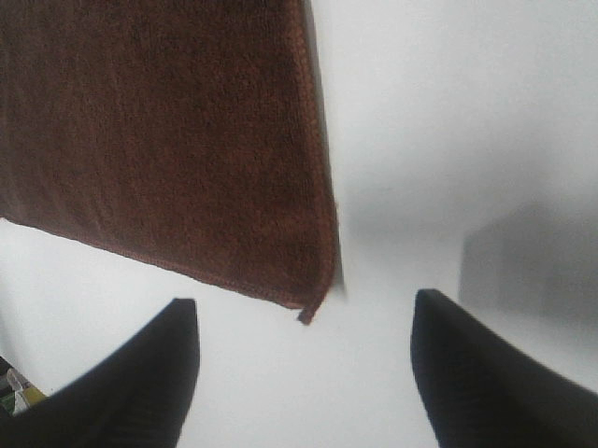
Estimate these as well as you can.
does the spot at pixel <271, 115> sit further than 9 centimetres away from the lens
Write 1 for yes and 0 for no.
1

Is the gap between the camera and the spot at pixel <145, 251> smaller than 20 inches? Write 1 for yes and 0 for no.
1

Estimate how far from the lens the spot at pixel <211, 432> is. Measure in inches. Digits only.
10.2

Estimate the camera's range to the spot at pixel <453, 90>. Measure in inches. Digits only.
4.7

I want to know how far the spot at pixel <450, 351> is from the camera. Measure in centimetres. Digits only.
9.5

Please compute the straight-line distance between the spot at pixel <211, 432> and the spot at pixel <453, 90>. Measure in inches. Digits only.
8.9

